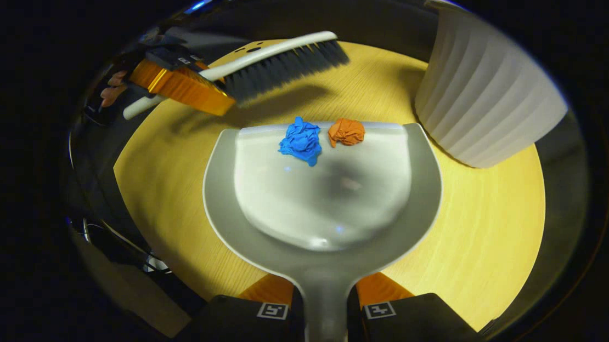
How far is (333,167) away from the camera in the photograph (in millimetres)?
171

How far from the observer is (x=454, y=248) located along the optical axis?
0.127 m

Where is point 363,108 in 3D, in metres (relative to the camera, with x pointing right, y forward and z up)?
(0.084, 0.236, 0.108)

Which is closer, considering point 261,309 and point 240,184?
point 261,309

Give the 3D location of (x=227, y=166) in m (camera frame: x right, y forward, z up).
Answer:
(-0.081, 0.174, 0.007)

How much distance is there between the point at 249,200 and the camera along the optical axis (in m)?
0.169

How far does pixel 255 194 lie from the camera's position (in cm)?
17.2

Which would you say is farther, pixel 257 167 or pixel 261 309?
pixel 257 167

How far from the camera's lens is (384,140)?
170 mm

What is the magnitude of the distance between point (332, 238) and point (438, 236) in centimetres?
12.4

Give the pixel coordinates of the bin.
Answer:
(481, 108)

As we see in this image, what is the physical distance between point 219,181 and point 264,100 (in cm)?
19.4

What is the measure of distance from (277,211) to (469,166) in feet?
0.871

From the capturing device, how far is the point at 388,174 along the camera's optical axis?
0.160m

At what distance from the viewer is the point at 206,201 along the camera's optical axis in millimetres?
129

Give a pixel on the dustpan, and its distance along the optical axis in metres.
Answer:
(322, 201), 0.162 metres

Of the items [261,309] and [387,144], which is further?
[387,144]

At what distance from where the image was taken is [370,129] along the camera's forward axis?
0.169 meters

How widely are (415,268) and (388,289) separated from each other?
0.095 m
